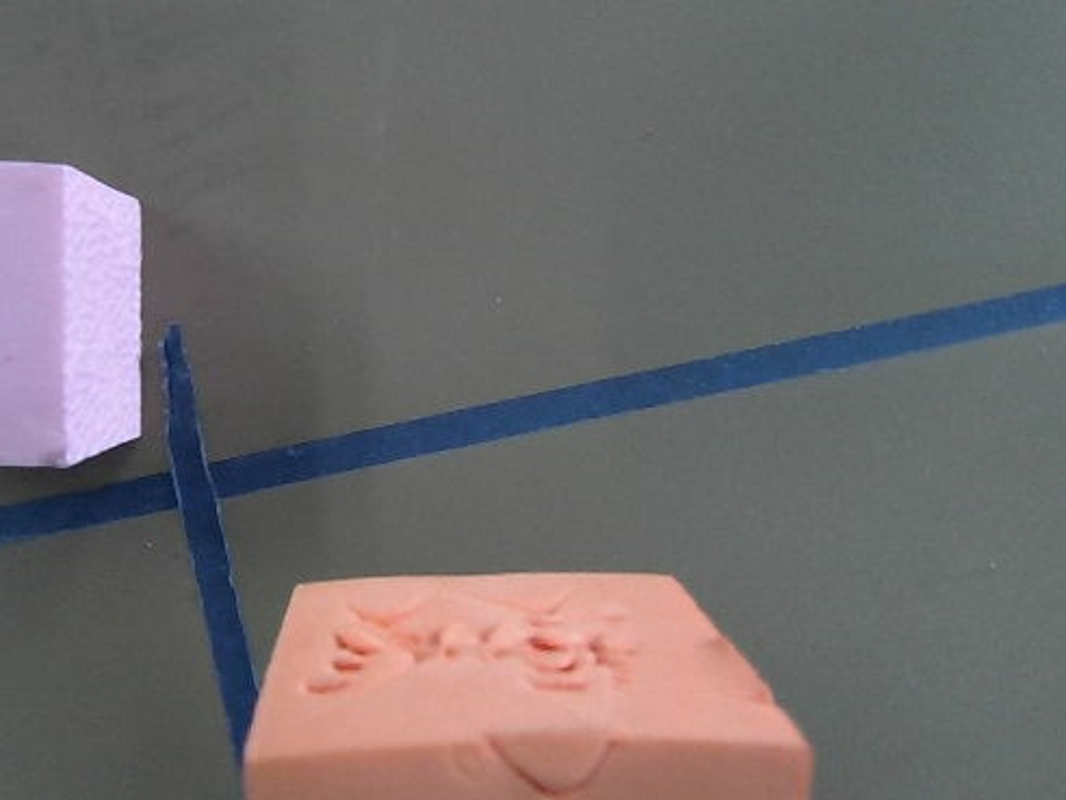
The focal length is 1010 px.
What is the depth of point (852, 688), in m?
0.266
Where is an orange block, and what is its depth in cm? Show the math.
Location: (440, 710)
Endpoints: (256, 712), (783, 712)
Size in pixels = 783 - 256 = 527 px
Actual size ≈ 6.6 cm
Distance from the camera = focal length × actual size / size in pixels = 1010 × 6.6 / 527 = 12.6 cm
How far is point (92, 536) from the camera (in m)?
0.255
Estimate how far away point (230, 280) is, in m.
0.257
